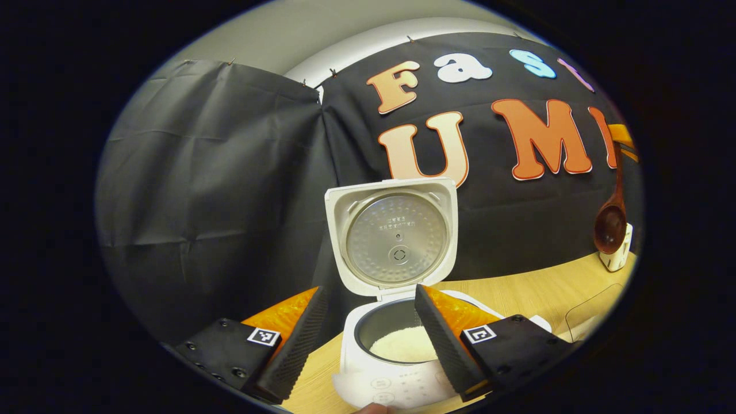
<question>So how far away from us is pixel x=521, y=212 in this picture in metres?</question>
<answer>about 0.435 m</answer>
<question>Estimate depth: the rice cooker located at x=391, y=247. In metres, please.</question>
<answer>about 0.334 m</answer>
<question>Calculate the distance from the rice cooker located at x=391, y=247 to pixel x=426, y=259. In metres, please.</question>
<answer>about 0.079 m</answer>
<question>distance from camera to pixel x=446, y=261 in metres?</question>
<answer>about 0.331 m</answer>
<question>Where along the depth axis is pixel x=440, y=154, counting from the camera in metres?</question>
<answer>about 0.561 m</answer>
